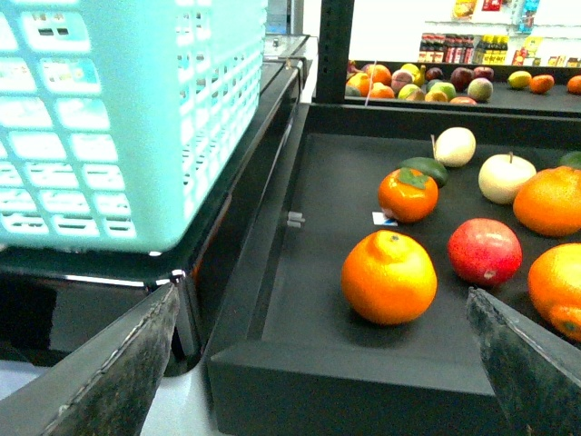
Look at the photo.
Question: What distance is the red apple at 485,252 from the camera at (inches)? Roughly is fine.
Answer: Around 16 inches.

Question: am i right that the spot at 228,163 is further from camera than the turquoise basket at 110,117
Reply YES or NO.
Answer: YES.

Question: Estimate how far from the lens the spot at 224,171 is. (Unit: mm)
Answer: I'd estimate 268 millimeters.

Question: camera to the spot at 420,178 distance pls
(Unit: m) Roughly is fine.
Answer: Estimated at 0.55 meters.

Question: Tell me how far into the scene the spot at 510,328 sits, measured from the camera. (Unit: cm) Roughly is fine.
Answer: 8 centimeters.

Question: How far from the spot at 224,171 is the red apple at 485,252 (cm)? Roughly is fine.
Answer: Looks like 30 centimeters.

